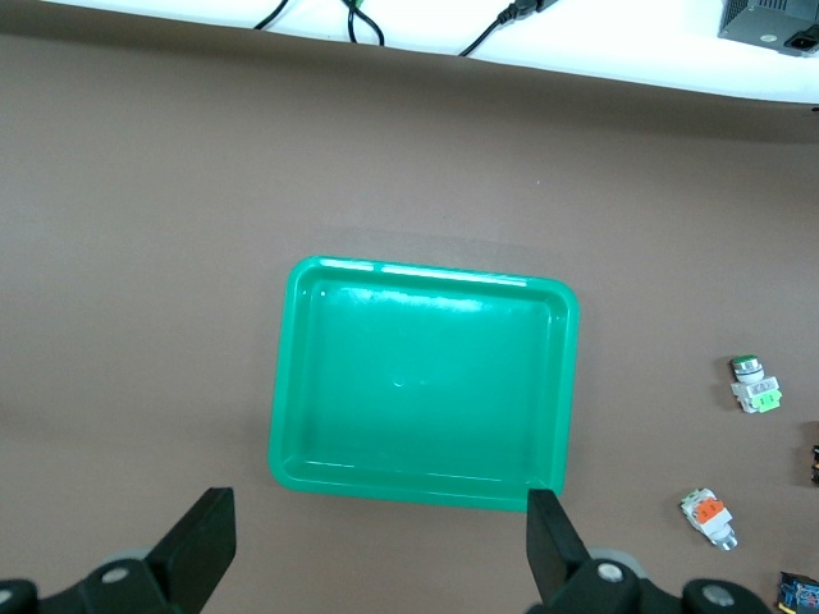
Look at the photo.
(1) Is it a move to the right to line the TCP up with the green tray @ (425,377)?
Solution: yes
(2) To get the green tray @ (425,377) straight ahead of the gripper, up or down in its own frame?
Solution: down
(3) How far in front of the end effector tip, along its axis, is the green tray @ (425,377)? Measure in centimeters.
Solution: about 41.8 centimetres
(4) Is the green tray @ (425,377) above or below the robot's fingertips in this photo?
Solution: above
